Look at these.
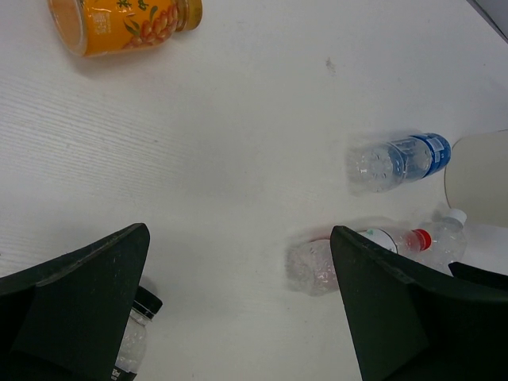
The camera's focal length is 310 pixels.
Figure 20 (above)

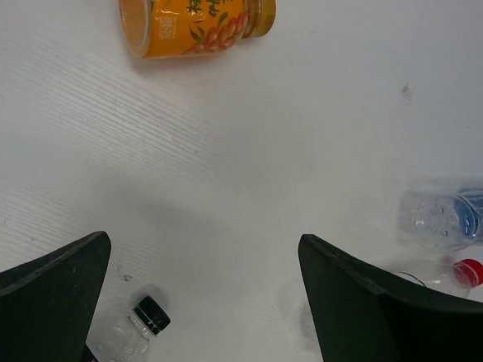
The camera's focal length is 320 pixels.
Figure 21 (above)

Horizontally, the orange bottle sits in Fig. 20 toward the left.
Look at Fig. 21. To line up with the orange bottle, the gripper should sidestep left.
